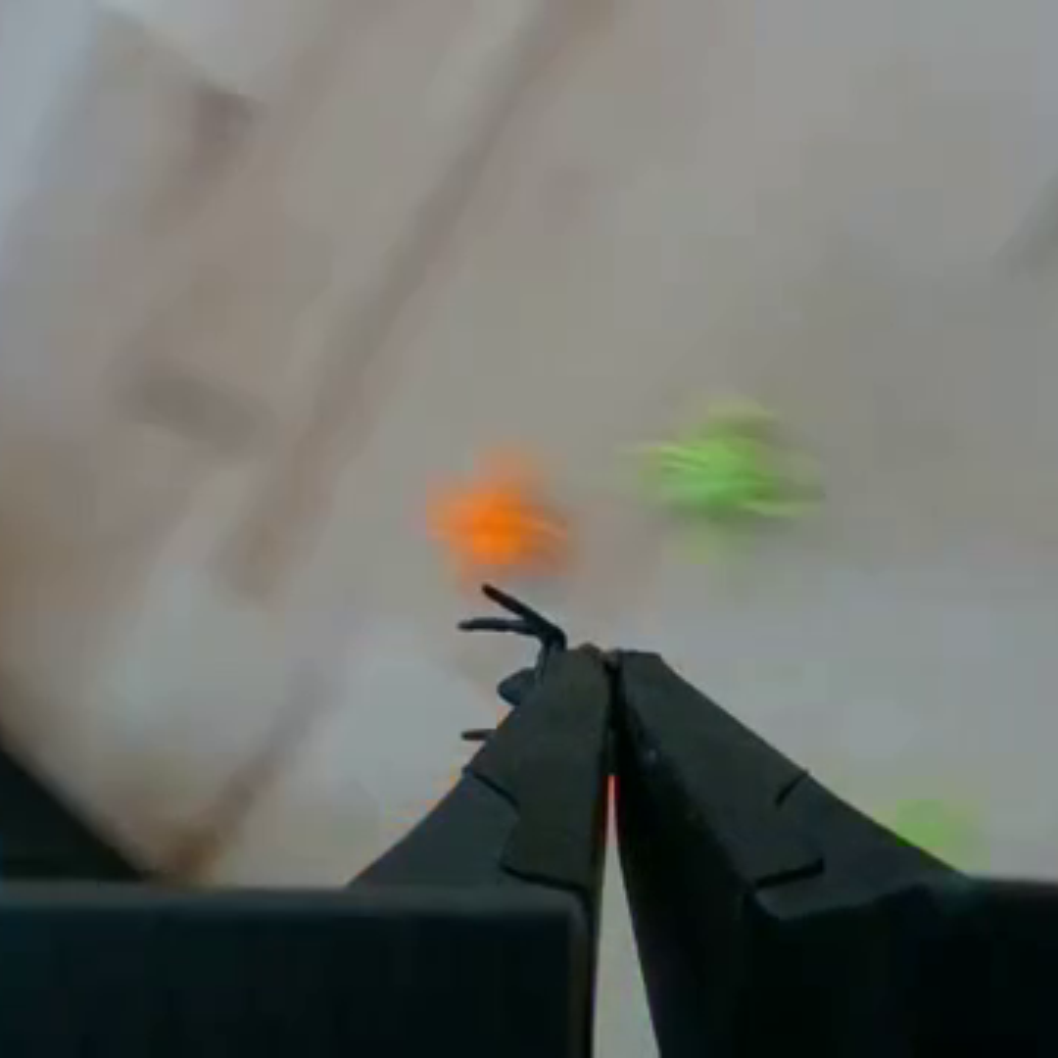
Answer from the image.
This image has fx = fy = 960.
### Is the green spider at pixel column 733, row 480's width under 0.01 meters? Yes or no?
no

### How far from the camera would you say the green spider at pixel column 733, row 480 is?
0.188 meters

